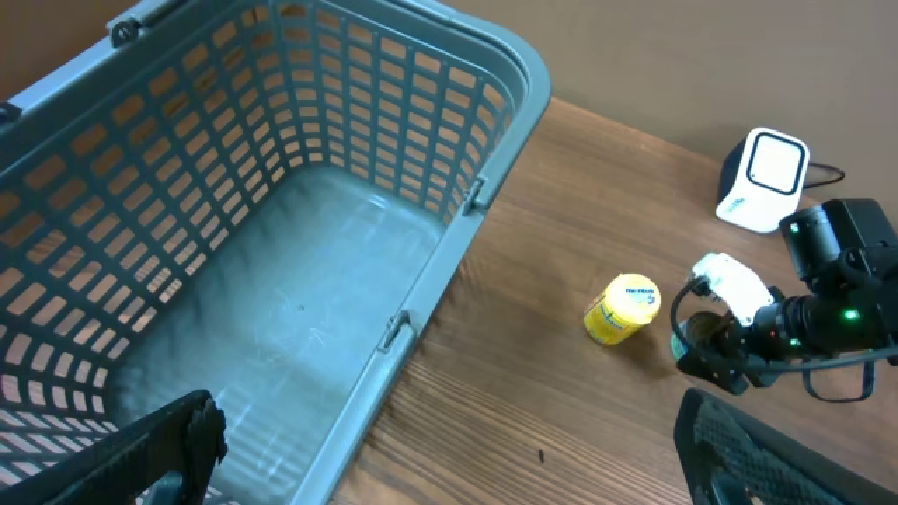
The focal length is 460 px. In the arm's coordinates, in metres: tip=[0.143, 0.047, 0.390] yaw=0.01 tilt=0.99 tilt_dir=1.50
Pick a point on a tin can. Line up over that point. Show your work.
Tin can: pixel (625, 307)
Where the gripper would land: (396, 495)
Gap right in the image: about 0.226 m
Gap up in the image: about 0.174 m
Image right, in the arm's axes = (cos(yaw), sin(yaw)) = (cos(0.01), sin(0.01)) = (1.000, 0.010)
Image up, in the arm's axes = (-sin(yaw), cos(yaw)) = (-0.010, 1.000)
Move = gap right * image right + gap up * image up = 0.226 * (1.000, 0.010) + 0.174 * (-0.010, 1.000) = (0.224, 0.176) m
New position = tip + move = (0.143, 0.047) + (0.224, 0.176) = (0.367, 0.223) m
Distance to move = sqrt(0.224^2 + 0.176^2) = 0.285 m
Lined up to begin with (within 0.02 m)? 0.285 >= 0.02, so no
